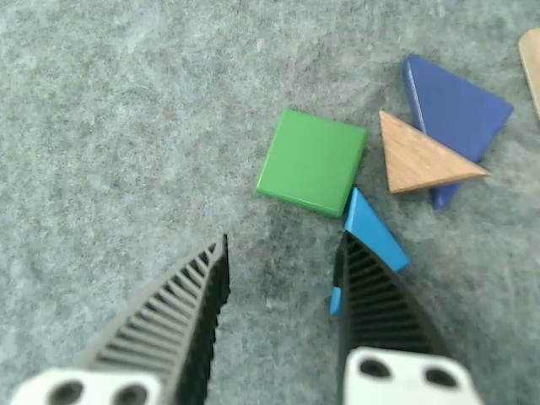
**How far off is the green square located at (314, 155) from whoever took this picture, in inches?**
About 5 inches

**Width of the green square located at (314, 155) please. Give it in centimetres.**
About 3 centimetres

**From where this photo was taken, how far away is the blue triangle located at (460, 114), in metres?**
About 0.14 metres

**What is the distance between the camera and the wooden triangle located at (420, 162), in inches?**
About 5 inches

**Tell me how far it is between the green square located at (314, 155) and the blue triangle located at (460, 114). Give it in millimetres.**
About 53 millimetres

